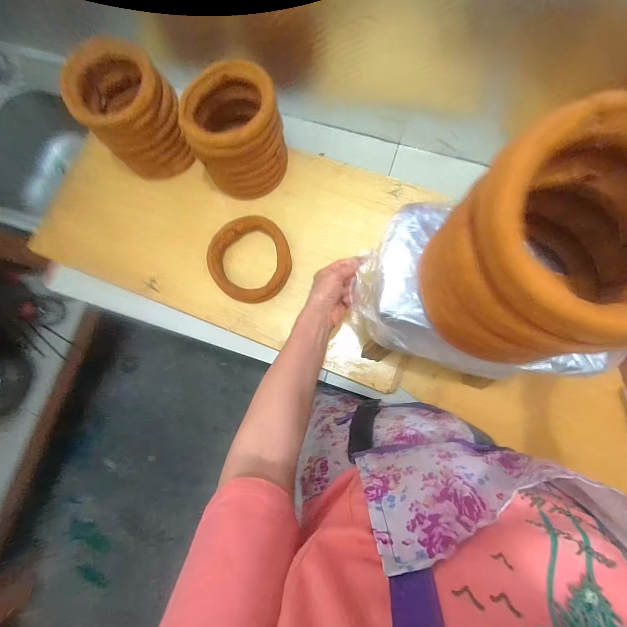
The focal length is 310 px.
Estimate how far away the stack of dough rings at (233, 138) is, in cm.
56.8
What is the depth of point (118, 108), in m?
0.491
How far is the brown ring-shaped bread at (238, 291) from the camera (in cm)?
59.7
